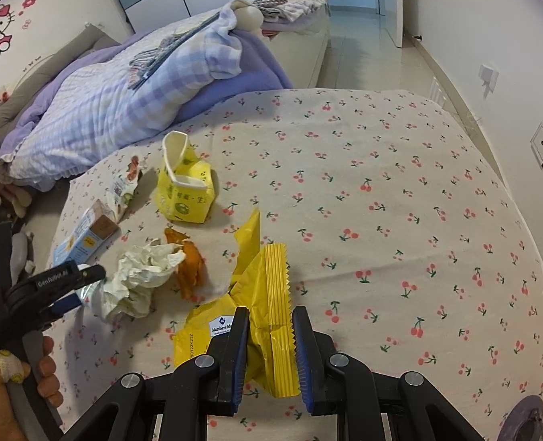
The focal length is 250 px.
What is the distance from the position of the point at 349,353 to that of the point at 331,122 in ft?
0.950

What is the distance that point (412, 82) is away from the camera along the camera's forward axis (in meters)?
1.057

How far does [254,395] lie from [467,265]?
0.231 metres

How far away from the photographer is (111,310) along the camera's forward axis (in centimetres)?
18.0

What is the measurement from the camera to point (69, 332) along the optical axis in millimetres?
223

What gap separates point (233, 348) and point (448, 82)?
1.434 meters

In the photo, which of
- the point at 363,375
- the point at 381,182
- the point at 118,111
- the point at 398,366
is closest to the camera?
the point at 363,375

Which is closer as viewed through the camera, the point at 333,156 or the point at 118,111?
the point at 333,156

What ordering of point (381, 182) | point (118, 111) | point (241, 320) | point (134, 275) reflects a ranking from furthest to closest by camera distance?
point (118, 111)
point (381, 182)
point (134, 275)
point (241, 320)

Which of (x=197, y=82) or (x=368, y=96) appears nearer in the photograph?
(x=197, y=82)

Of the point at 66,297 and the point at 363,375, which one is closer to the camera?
the point at 363,375

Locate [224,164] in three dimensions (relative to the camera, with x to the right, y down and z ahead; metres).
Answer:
(-0.061, -0.073, 0.313)

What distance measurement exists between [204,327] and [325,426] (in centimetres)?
12.5

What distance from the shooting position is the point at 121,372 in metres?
0.187

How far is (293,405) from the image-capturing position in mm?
153

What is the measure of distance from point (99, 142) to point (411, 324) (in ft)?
2.212

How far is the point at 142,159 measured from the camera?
0.374 meters

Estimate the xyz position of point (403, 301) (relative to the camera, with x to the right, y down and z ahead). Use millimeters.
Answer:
(114, 67, 183)

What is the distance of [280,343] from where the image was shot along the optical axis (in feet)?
0.315

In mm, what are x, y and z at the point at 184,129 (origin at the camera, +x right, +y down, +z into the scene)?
(-146, -159, 386)

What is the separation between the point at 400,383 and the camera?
0.188 feet

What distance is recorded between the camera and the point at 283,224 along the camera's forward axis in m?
0.247

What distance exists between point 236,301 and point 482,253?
0.244 m
